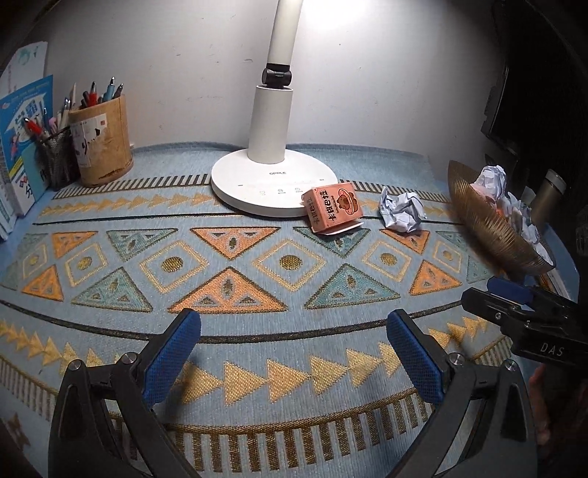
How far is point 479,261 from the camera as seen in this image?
23.7 cm

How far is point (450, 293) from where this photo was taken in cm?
18.9

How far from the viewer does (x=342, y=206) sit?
0.715 feet

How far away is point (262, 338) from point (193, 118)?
0.324 metres

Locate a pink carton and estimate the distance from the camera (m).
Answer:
(332, 209), 0.211 m

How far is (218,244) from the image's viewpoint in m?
0.192

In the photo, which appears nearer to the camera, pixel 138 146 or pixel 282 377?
pixel 282 377

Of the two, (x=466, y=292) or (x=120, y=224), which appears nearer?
(x=466, y=292)

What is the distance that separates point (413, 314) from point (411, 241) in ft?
0.336

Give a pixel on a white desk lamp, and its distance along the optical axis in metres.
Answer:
[273, 176], 0.257 metres

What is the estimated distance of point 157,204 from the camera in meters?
0.220

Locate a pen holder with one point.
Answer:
(100,143)

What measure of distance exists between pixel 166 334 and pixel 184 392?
5.6 centimetres

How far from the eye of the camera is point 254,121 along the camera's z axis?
247 millimetres

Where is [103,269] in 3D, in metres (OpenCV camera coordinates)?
(-0.167, 0.022, 0.148)

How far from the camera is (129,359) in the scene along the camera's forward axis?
0.201ft

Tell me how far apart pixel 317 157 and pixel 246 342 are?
1.009ft

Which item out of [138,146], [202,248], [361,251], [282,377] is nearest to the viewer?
[282,377]

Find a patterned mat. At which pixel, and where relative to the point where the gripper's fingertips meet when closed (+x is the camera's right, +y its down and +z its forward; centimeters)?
(257,265), offset (-2.8, -1.8, 5.2)

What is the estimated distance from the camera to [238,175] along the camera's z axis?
9.80 inches

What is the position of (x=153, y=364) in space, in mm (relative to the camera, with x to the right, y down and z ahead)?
(-51, 43, 63)
